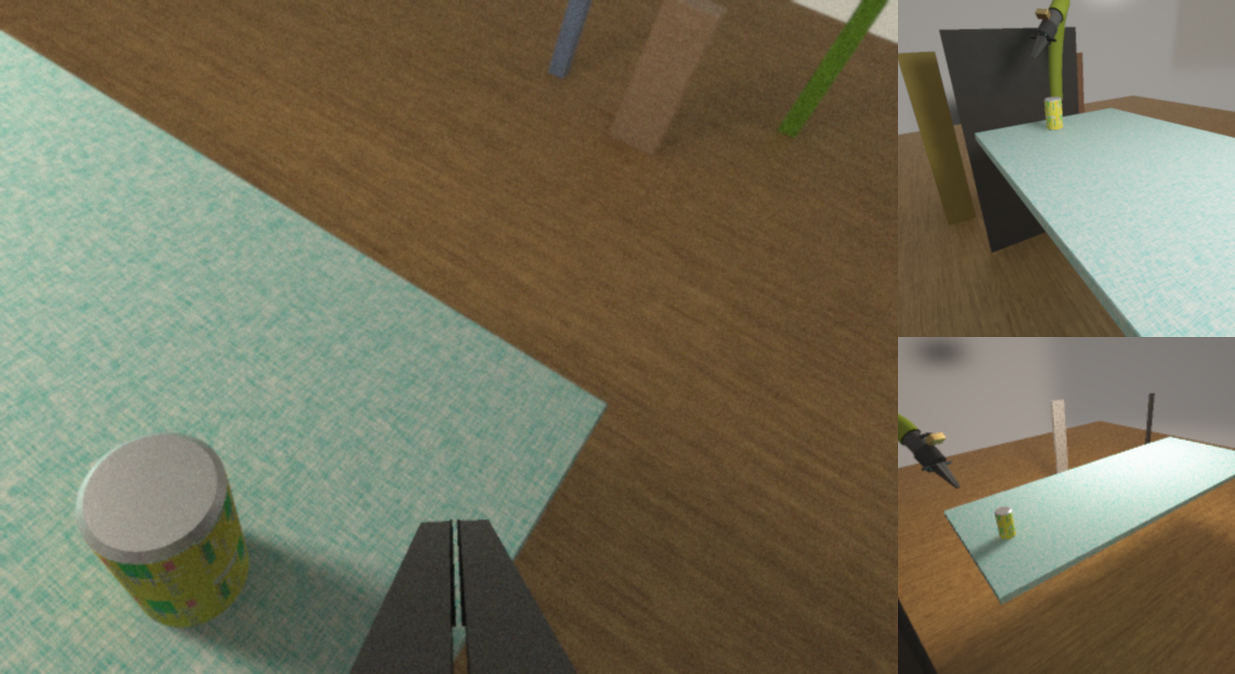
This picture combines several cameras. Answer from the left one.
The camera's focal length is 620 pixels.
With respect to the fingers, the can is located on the left.
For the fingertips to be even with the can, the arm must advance 0.13 metres.
